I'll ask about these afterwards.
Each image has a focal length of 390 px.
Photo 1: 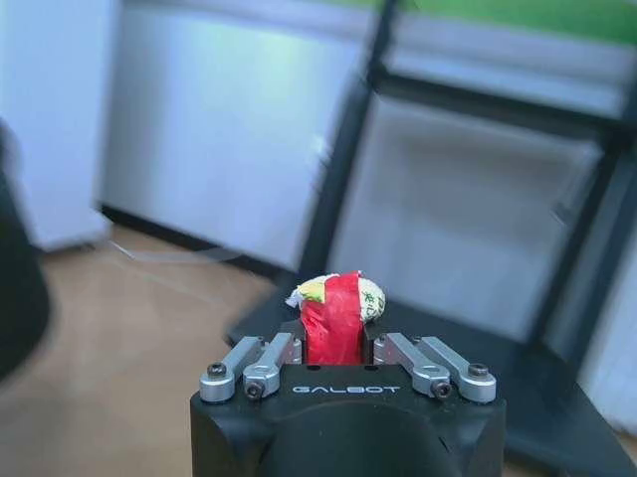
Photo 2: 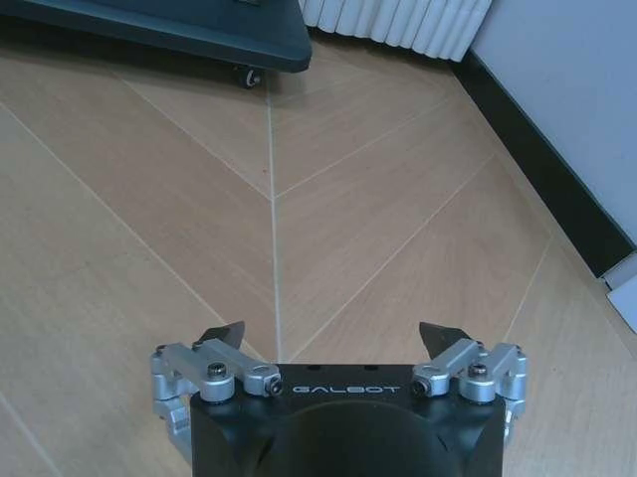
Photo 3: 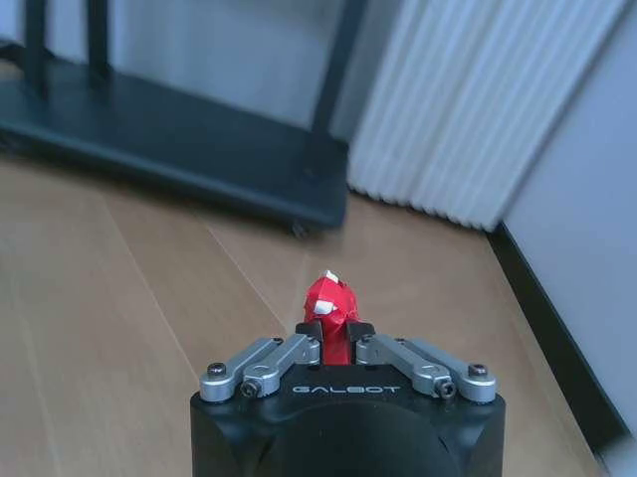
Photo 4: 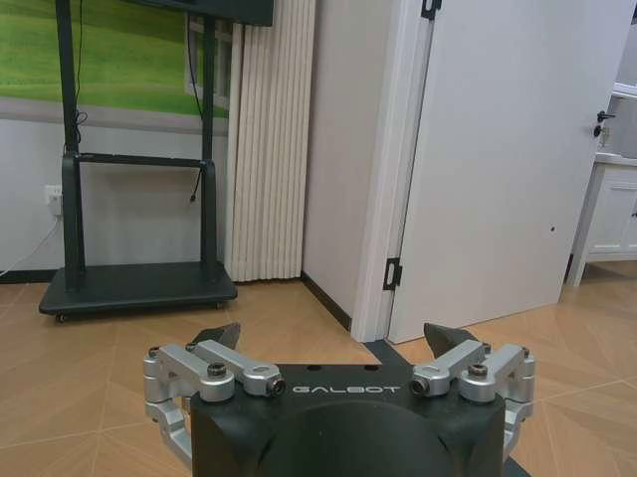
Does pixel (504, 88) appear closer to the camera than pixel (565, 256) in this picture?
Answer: yes
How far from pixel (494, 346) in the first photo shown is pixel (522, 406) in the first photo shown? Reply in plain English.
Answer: My estimate is 21.8cm.
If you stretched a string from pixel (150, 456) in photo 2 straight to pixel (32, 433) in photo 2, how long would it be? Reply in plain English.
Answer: Approximately 6.9cm.
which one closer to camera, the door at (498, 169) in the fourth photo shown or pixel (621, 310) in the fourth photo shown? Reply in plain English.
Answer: The door at (498, 169) in the fourth photo shown is in front.
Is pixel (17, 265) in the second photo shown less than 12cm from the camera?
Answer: no
